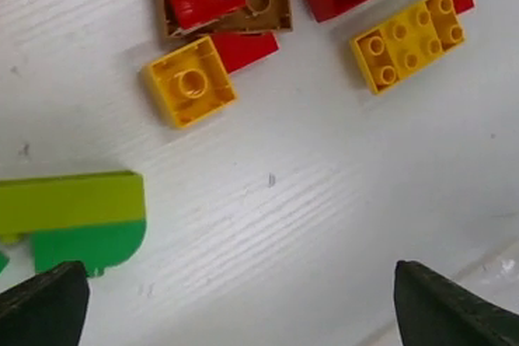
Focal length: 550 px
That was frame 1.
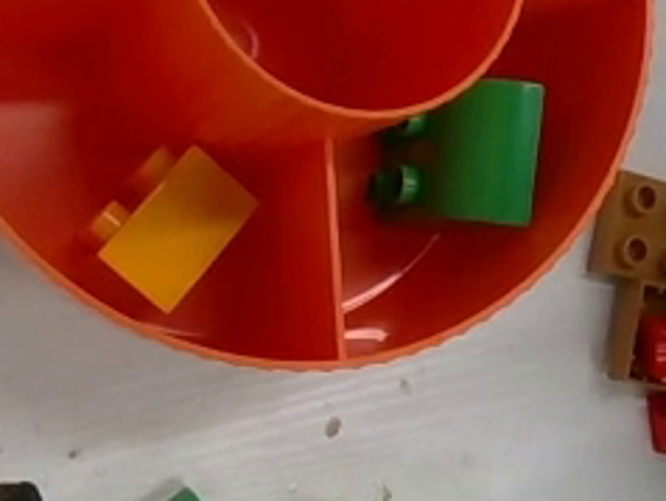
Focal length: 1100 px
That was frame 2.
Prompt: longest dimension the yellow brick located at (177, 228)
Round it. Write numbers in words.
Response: three centimetres

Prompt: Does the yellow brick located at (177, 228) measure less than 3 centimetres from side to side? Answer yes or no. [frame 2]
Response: yes

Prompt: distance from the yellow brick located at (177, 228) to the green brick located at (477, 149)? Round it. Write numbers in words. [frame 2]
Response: seven centimetres

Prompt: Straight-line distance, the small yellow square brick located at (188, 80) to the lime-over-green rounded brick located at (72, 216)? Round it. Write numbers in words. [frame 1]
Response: eight centimetres

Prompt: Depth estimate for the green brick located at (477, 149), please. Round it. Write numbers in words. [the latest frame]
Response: twenty-four centimetres

